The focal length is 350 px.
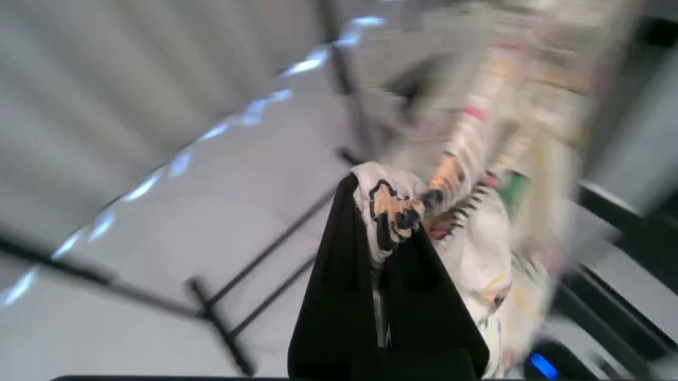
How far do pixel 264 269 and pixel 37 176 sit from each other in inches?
36.72

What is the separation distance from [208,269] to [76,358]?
52.6cm

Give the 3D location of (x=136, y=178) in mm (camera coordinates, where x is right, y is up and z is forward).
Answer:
(-904, 74, 1537)

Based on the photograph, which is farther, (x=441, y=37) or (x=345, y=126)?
(x=345, y=126)

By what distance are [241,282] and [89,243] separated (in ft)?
2.471

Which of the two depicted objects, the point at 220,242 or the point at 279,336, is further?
the point at 220,242

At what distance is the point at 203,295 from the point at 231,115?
0.850 metres

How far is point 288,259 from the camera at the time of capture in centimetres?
118.7

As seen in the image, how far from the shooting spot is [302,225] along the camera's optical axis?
1.244m

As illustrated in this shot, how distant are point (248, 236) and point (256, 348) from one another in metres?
0.397

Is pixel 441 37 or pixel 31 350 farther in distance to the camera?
pixel 31 350

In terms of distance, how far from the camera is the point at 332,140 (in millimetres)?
1422

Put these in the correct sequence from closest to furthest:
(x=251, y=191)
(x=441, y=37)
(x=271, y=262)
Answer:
(x=441, y=37), (x=271, y=262), (x=251, y=191)

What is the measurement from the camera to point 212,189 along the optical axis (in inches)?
56.09

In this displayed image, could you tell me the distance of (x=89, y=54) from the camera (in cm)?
117.1

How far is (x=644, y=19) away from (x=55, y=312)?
2.514 metres

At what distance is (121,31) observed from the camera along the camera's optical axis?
1.184m

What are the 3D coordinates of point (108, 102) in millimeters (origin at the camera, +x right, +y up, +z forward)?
(-861, 351, 1281)

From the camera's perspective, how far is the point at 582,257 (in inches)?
38.52

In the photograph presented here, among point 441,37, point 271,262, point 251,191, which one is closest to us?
point 441,37

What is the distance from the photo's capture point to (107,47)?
118.9 centimetres

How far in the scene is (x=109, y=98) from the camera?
127.9 centimetres

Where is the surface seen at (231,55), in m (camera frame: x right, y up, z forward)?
(-0.451, 0.598, 1.461)
